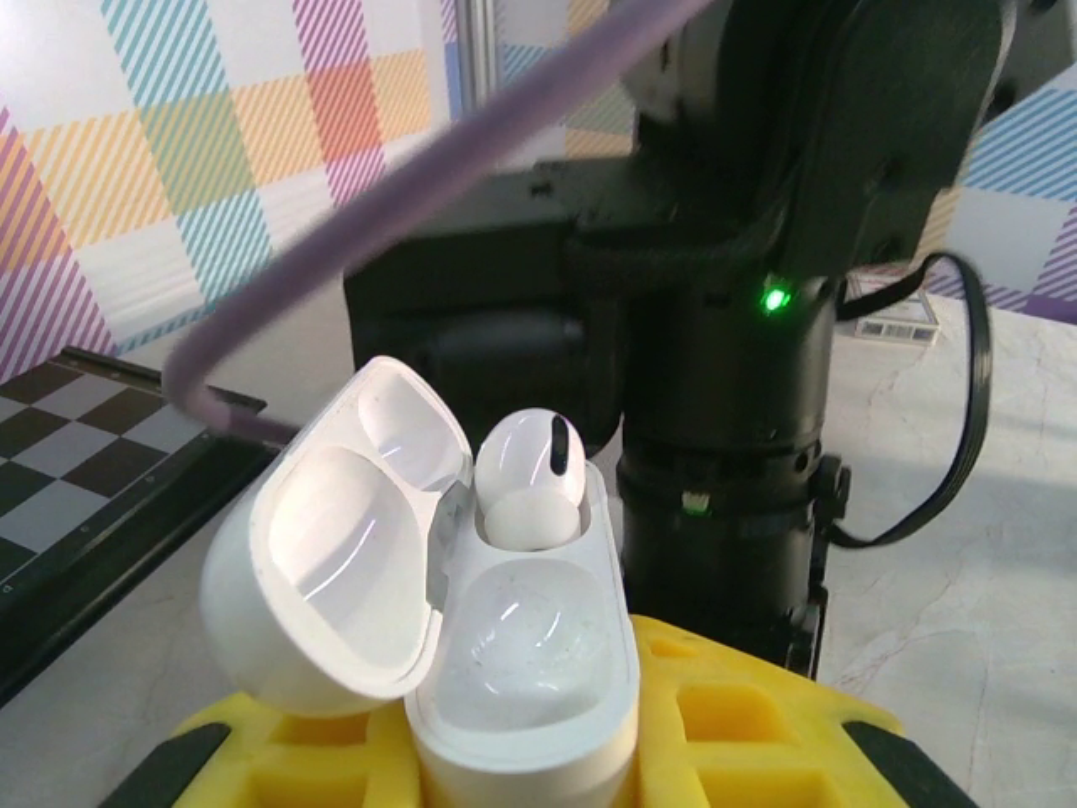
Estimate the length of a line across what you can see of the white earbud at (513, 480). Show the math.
Actual size ≈ 1.4 cm
Endpoints: (475, 480), (584, 480)
Size in the image = 584 - 475 = 109 px
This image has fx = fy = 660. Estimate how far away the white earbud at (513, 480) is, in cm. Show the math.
Depth = focal length * actual size / size in the image = 660 * 1.4 / 109 = 8.5 cm
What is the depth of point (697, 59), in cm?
12.2
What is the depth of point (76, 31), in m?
0.474
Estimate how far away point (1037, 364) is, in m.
0.505
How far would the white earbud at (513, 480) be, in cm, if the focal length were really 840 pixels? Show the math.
Depth = focal length * actual size / size in the image = 840 * 1.4 / 109 = 10.8 cm
